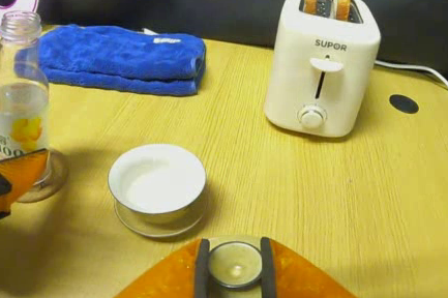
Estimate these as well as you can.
A laser rangefinder at the camera fires one pulse that strikes both the bottle at <17, 82> and the white toaster. Does the reflection off the bottle at <17, 82> come back later? no
If a cursor moved straight across the picture from right to left, would it pass the white toaster before the bottle at <17, 82>? yes
After mirroring the image left-to-right, would the white toaster sit to the right or left of the bottle at <17, 82>? left
